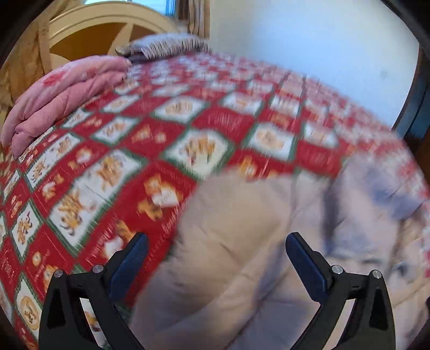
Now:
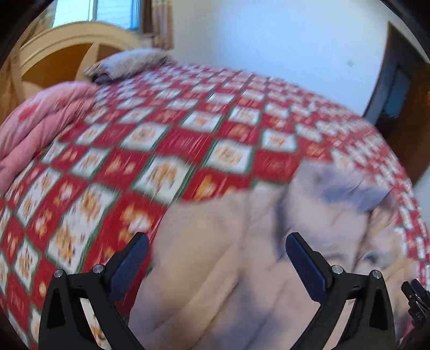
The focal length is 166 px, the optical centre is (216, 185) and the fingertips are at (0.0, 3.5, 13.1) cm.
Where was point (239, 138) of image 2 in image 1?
[280, 126]
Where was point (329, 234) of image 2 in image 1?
[371, 236]
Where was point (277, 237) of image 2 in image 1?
[326, 228]
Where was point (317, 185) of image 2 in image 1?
[366, 179]
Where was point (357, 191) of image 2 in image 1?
[394, 197]
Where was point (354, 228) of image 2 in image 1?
[387, 235]
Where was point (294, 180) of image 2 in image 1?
[345, 171]
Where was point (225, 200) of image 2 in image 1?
[269, 182]
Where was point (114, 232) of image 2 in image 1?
[133, 203]
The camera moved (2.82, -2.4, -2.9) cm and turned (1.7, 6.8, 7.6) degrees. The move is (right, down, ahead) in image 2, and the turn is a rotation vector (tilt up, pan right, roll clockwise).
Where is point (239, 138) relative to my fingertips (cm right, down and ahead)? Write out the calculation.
In image 1: (280, 126)
Lens distortion: too large to triangulate
Estimated depth ~ 35.4 cm
Right of the camera ~ 5.0 cm
Down from the camera ~ -10.4 cm
Offset = (right, down, depth) - fingertips = (5.0, -10.4, 35.4) - (0.0, 3.5, 13.1) = (5.0, -13.9, 22.3) cm
If I closed now, would that point be between the fingertips? no
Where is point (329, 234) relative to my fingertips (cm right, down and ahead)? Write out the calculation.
In image 1: (371, 236)
Lens distortion: too large to triangulate
Estimated depth ~ 17.1 cm
Right of the camera ~ 14.5 cm
Down from the camera ~ 6.3 cm
Offset = (right, down, depth) - fingertips = (14.5, 6.3, 17.1) - (0.0, 3.5, 13.1) = (14.5, 2.8, 4.0) cm
If I closed now, would that point be between the fingertips? no
